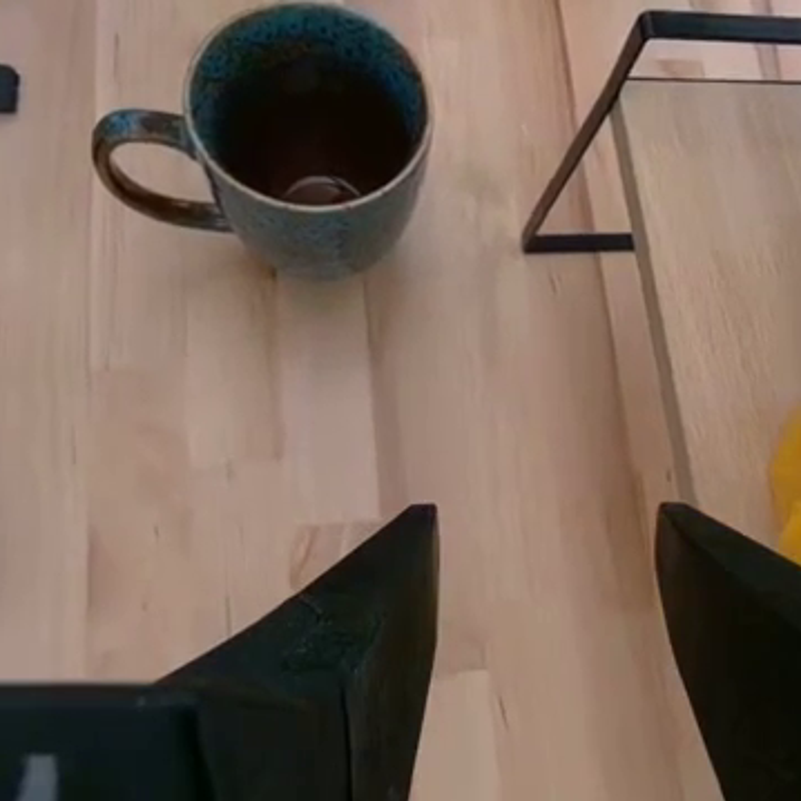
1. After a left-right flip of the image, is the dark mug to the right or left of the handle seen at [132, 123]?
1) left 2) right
1)
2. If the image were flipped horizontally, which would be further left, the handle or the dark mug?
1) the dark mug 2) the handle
1)
